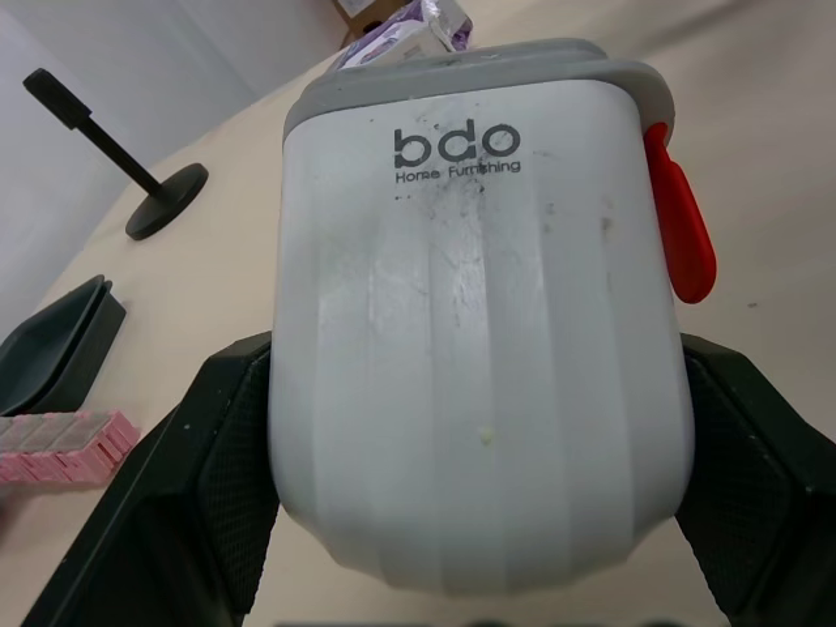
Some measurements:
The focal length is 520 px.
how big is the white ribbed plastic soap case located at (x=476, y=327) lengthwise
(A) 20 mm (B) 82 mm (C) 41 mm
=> B
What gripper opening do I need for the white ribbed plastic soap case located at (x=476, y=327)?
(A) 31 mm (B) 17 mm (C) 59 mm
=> C
